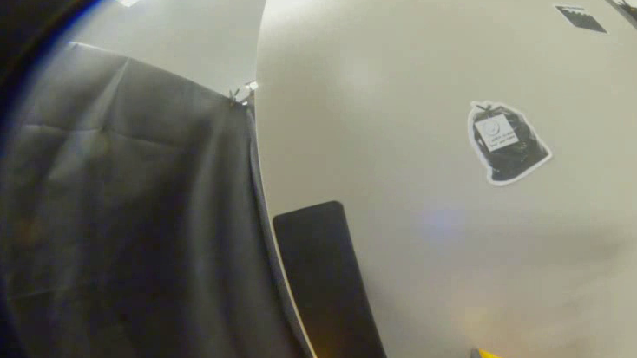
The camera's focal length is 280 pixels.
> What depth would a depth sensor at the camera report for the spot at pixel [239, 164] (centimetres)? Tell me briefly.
Estimated at 87.5 centimeters.
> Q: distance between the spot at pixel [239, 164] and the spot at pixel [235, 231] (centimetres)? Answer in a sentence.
My estimate is 23.7 centimeters.
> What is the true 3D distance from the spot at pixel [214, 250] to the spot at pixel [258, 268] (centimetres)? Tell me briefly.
Somewhere around 13.6 centimeters.
